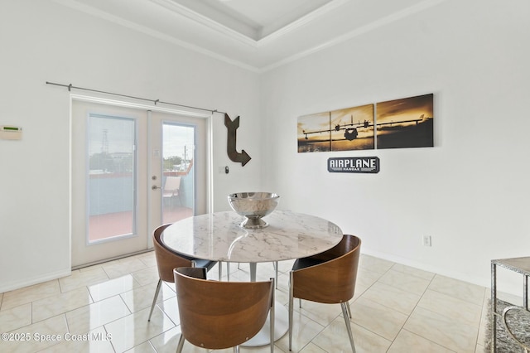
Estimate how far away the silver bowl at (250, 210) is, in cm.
181.5
